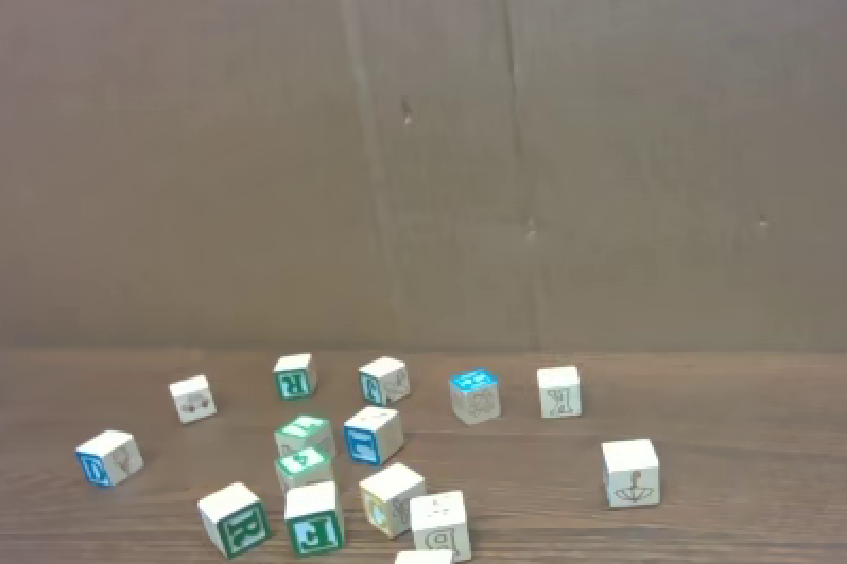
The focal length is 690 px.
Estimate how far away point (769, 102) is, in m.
0.502
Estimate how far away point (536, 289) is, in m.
0.625
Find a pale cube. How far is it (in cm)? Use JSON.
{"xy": [627, 456], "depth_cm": 41.1}
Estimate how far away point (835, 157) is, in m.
0.504
